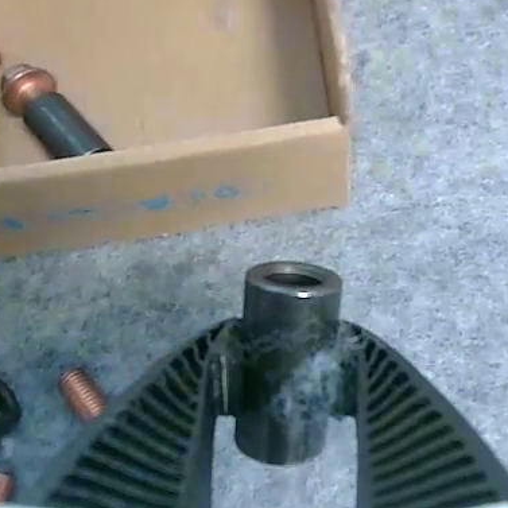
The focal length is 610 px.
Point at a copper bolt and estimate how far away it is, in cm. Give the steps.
Location: (26, 82)
Opposite edges: (2, 100), (43, 70)
Apparent span = sqrt((43 - 2)^2 + (100 - 70)^2) = 51 px
Real span: about 1.9 cm
Distance from the camera = focal length * real span / apparent span = 610 * 1.9 / 51 = 22.7 cm
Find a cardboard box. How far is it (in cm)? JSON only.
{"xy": [178, 15], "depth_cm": 24.9}
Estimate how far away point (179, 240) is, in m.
0.213
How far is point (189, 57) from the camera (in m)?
0.240
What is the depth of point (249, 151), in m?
0.167
